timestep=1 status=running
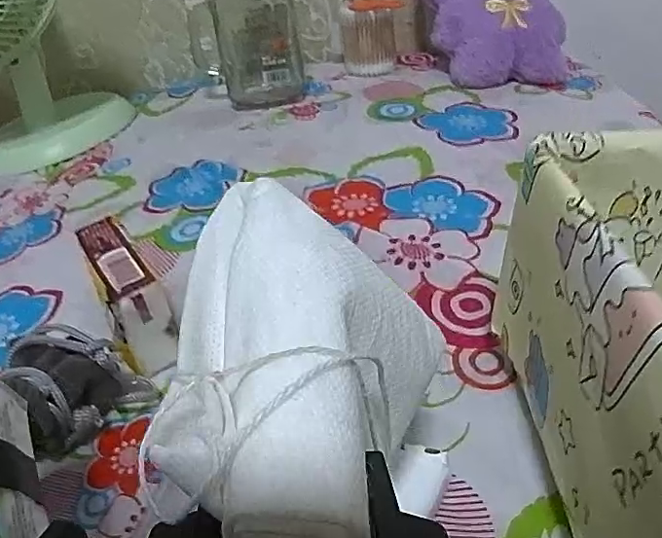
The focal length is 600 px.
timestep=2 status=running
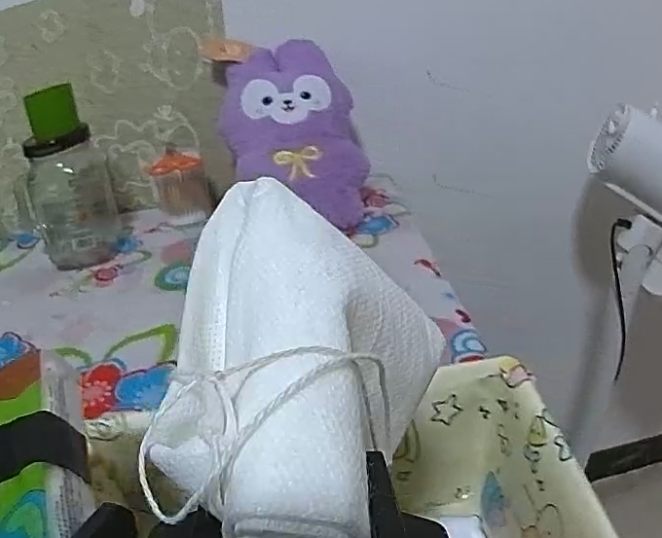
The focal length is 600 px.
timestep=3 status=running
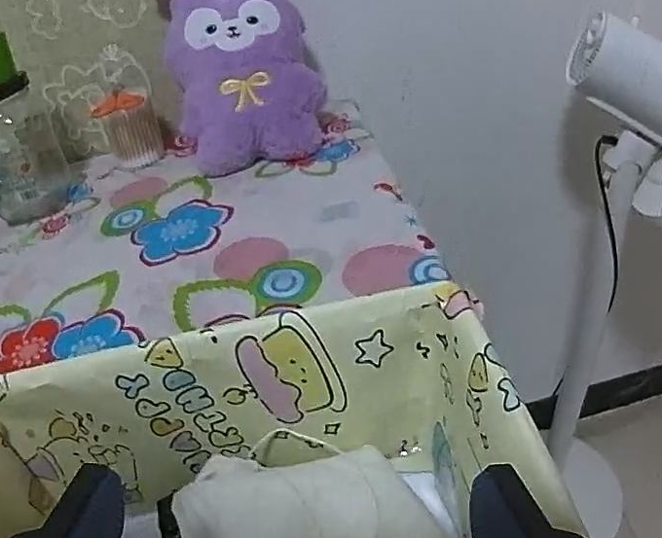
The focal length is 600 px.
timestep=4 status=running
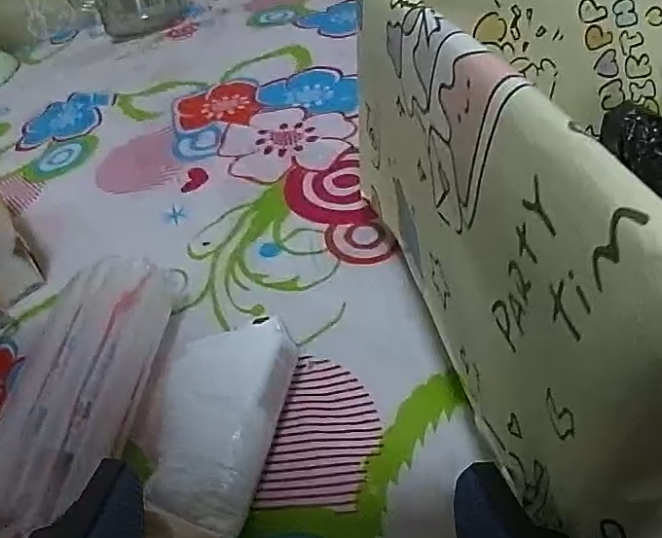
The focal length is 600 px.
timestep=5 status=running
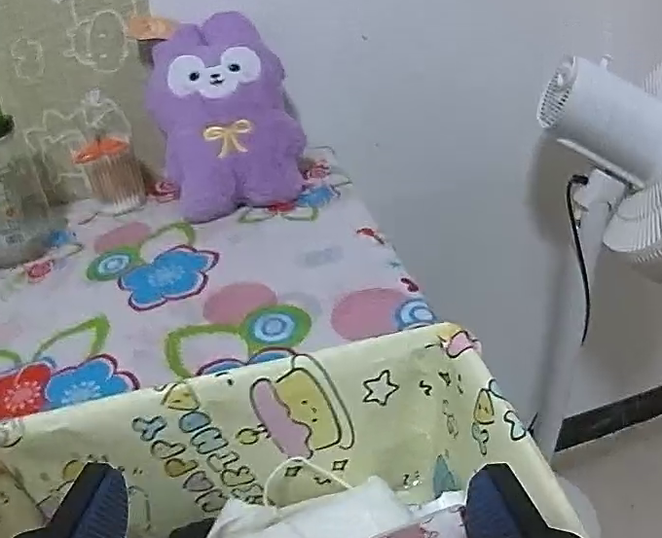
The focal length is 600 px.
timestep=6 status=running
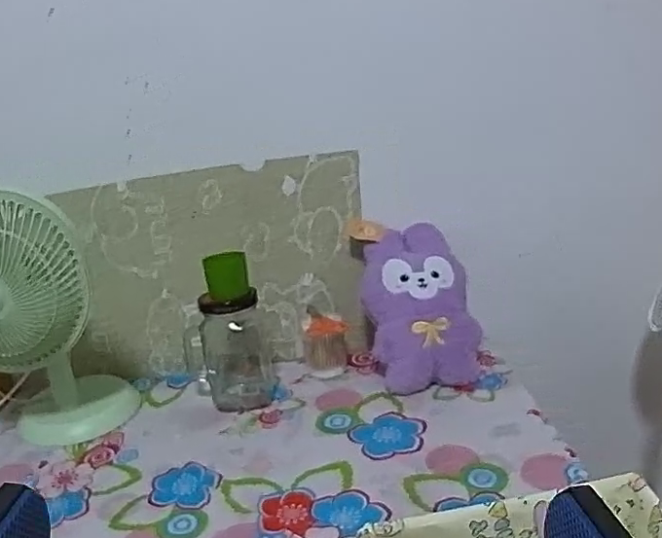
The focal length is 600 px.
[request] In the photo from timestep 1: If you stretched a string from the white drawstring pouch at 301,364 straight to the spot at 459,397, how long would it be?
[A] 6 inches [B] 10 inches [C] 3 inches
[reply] [A]
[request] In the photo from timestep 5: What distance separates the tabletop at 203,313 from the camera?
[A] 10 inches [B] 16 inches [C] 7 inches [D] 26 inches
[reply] [B]
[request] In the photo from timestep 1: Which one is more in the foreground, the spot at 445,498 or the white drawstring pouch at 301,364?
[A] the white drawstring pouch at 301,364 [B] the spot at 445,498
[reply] [A]
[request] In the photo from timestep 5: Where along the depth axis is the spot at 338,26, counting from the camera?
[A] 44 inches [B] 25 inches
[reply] [B]
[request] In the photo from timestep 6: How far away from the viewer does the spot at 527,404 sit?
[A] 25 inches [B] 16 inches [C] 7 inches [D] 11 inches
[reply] [A]
